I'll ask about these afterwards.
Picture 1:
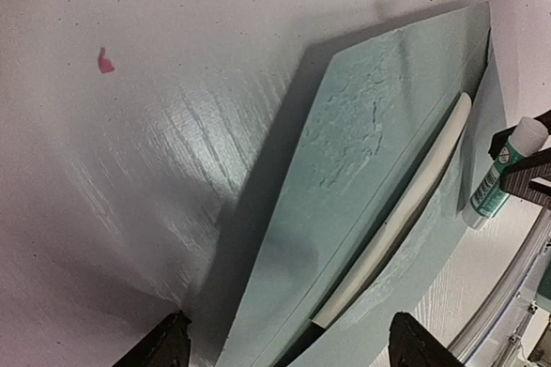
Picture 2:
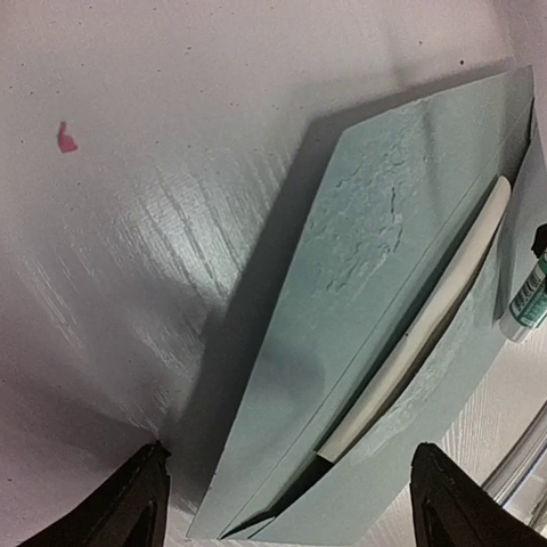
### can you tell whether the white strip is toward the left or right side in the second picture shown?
right

